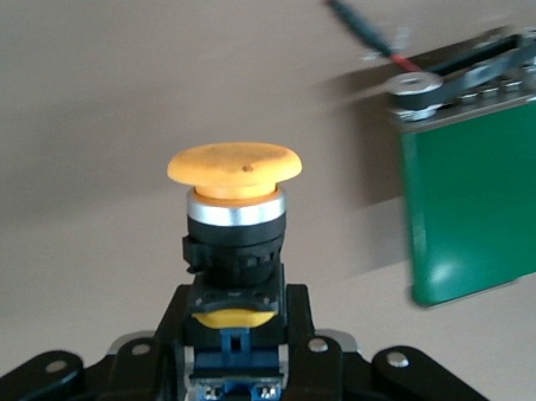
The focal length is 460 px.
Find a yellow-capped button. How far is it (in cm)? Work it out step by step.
Location: (226, 170)
Edges: (168, 170), (299, 170)
Size in the image = 299 - 168 = 131 px
Actual size ≈ 3.8 cm
Distance = focal length * actual size / size in the image = 460 * 3.8 / 131 = 13.3 cm
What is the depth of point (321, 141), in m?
0.339
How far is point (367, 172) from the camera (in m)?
0.360
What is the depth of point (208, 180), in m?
0.126
